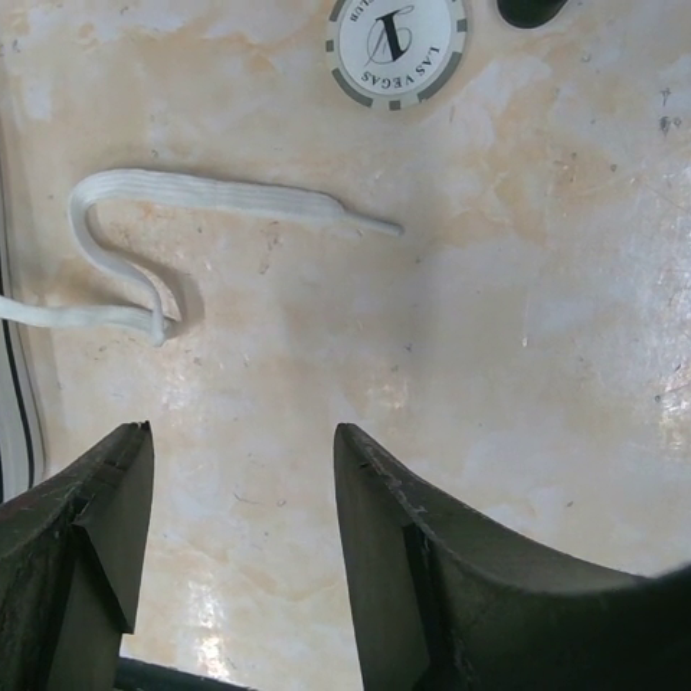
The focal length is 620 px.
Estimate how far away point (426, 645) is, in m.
0.07
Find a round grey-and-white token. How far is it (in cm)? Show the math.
Pixel: (396, 39)
Edge pixels: (327, 55), (461, 55)
Apparent size = 461 - 327 = 134 px
Actual size ≈ 3.8 cm
Distance from the camera = focal length * actual size / apparent size = 620 * 3.8 / 134 = 17.6 cm
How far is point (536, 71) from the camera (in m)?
0.17
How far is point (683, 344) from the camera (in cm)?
17.6
